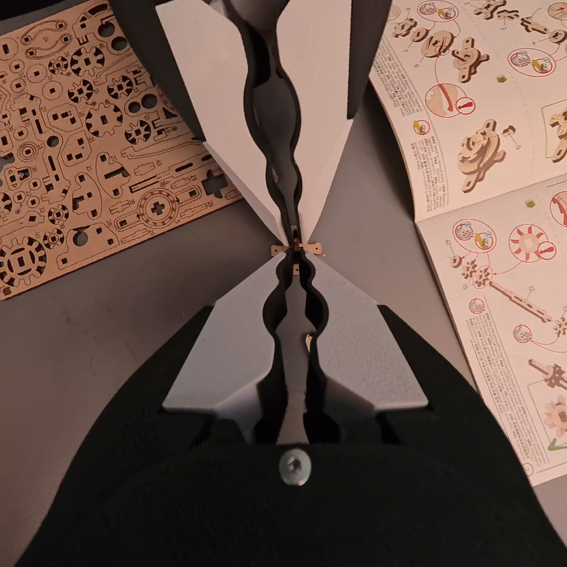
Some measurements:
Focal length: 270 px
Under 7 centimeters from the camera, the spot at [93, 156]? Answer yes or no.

no

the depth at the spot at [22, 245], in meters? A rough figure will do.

0.17 meters

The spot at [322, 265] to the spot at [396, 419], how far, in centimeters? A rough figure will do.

7 centimeters

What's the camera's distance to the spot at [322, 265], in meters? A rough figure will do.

0.12 meters

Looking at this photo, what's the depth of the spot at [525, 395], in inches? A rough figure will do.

6 inches

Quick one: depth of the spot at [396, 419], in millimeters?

61 millimeters

